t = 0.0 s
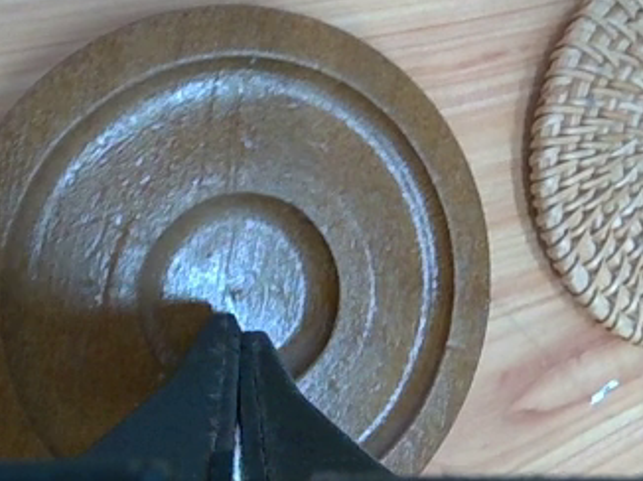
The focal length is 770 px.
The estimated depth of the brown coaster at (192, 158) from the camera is six inches.
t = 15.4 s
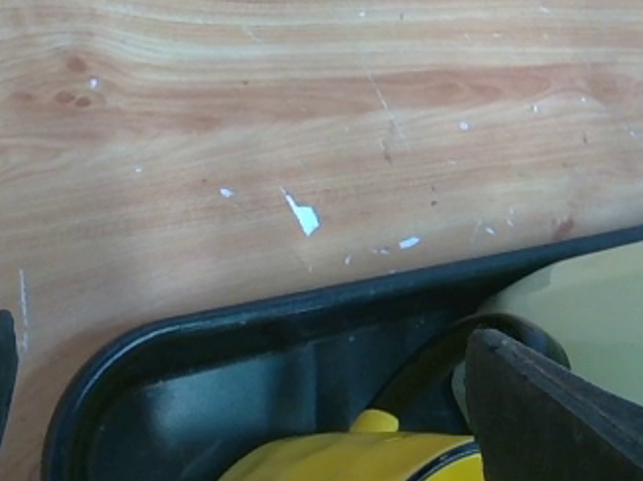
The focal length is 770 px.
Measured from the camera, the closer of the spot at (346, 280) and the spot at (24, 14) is the spot at (24, 14).
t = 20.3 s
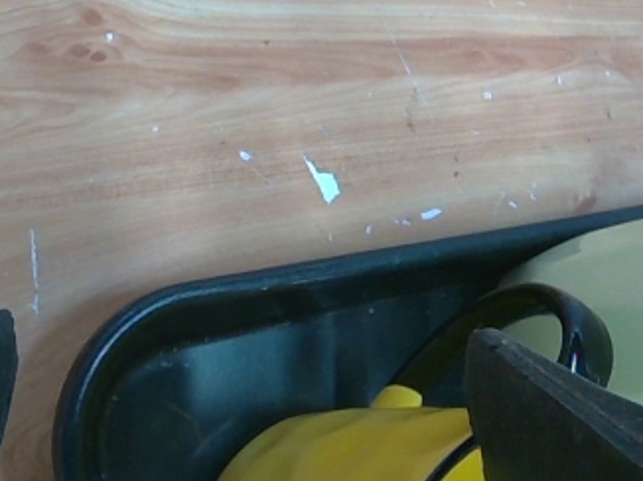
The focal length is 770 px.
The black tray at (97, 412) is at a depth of seven inches.
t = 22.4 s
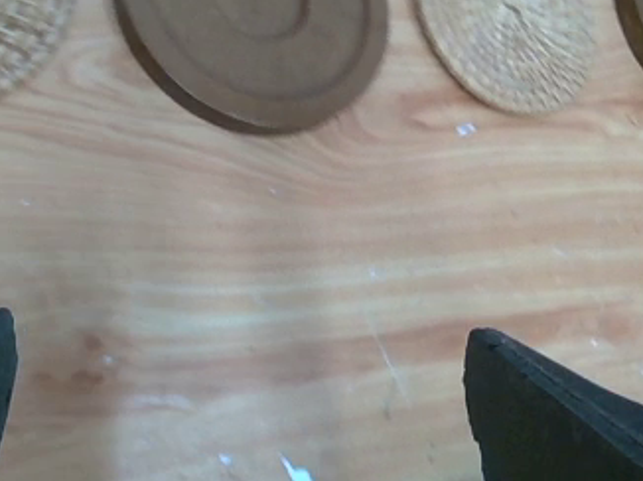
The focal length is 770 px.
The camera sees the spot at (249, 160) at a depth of eleven inches.
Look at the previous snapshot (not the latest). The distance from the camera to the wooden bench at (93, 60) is eight inches.
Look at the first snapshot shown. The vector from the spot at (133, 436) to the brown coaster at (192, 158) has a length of three inches.
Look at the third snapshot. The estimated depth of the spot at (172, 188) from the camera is eight inches.
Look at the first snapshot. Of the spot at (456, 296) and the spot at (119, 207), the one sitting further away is the spot at (456, 296).
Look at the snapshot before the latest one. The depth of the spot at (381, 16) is ten inches.
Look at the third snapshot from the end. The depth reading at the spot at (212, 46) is ten inches.
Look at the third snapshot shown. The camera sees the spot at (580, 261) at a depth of nine inches.
